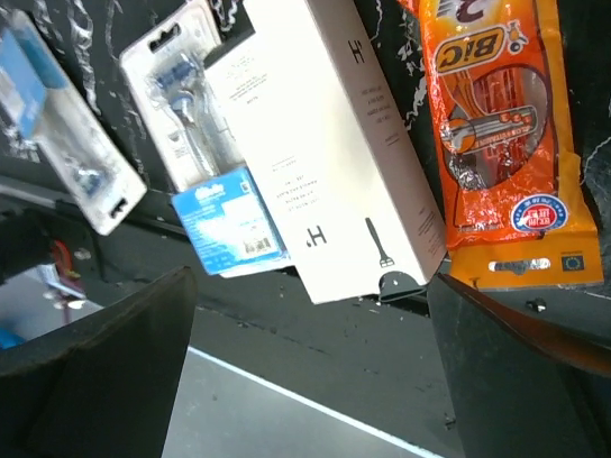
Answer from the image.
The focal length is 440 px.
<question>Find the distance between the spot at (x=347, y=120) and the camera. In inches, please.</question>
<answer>About 8.2 inches.</answer>
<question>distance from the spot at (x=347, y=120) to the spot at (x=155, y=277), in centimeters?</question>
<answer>Straight line: 30.3 centimeters.</answer>
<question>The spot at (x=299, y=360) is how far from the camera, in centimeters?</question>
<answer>37.0 centimeters.</answer>
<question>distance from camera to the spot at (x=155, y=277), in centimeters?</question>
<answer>I'd say 43.9 centimeters.</answer>
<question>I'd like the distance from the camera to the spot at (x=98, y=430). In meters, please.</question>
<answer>Its depth is about 0.087 meters.</answer>
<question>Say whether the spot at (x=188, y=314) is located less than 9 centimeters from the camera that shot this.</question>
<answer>Nope</answer>
